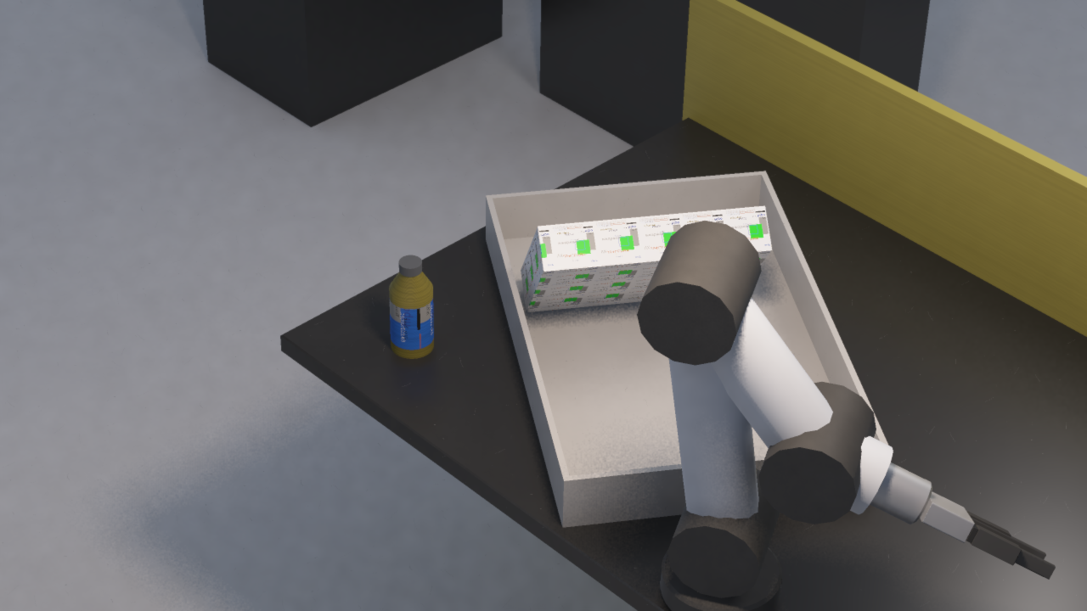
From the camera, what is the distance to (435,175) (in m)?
4.62

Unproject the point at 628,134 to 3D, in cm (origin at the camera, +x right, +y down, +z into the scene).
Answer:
(17.4, -34.8, 470.5)

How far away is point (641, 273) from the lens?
117.91 inches

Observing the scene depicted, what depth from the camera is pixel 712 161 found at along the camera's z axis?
3415 mm

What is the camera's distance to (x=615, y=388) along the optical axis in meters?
2.99

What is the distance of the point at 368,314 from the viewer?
3110mm

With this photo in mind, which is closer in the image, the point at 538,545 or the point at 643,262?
the point at 643,262

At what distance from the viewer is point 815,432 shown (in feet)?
8.12

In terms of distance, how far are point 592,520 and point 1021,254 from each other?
75.1cm

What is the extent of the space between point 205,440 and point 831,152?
127.6cm

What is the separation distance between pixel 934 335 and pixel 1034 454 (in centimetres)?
25.7

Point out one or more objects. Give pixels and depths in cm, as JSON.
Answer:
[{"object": "box", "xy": [616, 256], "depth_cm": 293.9}]

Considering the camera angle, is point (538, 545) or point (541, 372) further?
point (538, 545)

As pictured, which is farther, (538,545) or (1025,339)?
(538,545)

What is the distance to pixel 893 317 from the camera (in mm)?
3122

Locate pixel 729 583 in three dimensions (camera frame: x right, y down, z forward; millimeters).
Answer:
(210, 314, 2611)

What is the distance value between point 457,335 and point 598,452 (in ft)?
0.98

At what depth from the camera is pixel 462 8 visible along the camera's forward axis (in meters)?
4.91
